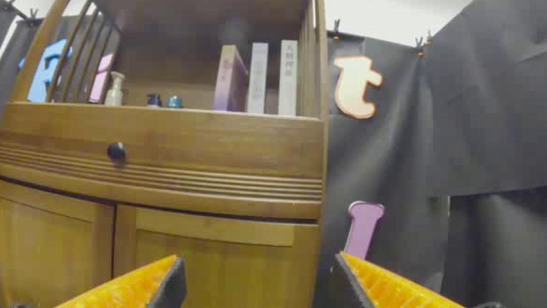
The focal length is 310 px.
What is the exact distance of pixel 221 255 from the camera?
37.2 cm

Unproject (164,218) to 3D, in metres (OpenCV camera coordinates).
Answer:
(-0.144, 0.099, 0.370)

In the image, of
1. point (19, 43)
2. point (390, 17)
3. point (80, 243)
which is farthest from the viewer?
point (390, 17)

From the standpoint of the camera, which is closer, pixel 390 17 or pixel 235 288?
pixel 235 288

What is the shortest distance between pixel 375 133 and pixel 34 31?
1.828 metres

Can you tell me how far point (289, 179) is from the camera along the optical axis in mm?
393

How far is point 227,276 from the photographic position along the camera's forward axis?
0.369 m

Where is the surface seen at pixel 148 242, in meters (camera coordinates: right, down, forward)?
(-0.169, 0.140, 0.365)

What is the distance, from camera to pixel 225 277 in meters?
0.369

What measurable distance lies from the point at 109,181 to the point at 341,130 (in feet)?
3.225

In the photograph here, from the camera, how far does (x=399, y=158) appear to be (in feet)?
3.725

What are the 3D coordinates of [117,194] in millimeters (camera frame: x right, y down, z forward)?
(-213, 65, 364)

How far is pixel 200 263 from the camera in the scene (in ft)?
1.208

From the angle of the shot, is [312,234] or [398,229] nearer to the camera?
[312,234]

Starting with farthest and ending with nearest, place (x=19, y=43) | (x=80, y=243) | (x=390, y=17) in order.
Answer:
(x=390, y=17), (x=19, y=43), (x=80, y=243)

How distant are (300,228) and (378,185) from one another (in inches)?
32.17

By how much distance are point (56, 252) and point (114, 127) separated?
0.803ft

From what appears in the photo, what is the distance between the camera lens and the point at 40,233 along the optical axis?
0.344 meters

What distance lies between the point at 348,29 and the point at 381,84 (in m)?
0.516

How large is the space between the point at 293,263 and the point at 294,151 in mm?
172

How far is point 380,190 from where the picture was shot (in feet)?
3.596

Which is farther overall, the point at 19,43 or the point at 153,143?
the point at 19,43

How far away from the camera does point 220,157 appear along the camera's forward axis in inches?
15.40
